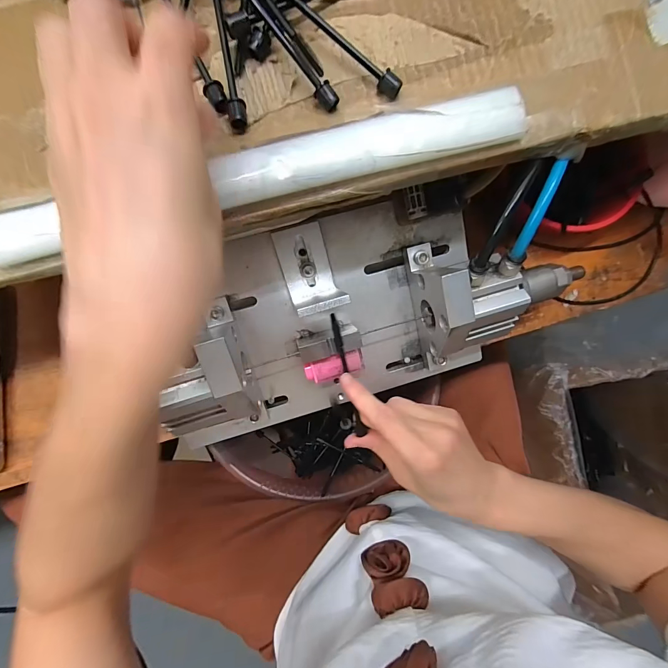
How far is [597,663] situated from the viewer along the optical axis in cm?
19.0

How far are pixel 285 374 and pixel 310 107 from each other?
0.194 m

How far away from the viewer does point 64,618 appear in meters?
0.196

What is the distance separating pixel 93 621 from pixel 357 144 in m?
0.308

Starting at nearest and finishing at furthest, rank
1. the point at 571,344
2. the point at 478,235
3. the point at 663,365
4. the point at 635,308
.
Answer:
1. the point at 478,235
2. the point at 663,365
3. the point at 571,344
4. the point at 635,308

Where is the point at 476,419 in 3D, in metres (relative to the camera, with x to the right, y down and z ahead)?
(0.188, 0.114, 0.456)

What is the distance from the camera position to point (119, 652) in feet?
0.677

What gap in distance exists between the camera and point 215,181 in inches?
7.13

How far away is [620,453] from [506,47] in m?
0.987

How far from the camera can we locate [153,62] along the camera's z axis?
12.6 centimetres

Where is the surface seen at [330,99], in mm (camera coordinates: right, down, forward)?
(-1, -127, 196)

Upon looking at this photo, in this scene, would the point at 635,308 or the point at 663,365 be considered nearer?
the point at 663,365

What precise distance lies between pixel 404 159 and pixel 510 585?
373 mm

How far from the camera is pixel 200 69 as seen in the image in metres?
0.198

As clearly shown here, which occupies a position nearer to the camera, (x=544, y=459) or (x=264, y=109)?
(x=264, y=109)

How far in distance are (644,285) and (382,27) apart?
1.150 feet

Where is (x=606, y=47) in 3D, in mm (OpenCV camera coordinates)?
(162, -169, 211)

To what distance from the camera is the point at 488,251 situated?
23.2 centimetres

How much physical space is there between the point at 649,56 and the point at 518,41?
83 mm

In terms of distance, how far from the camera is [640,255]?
1.183ft

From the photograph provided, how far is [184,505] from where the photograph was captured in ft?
1.414

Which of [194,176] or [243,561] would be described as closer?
[194,176]

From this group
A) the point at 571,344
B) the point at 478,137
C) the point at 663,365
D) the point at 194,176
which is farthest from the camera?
the point at 571,344
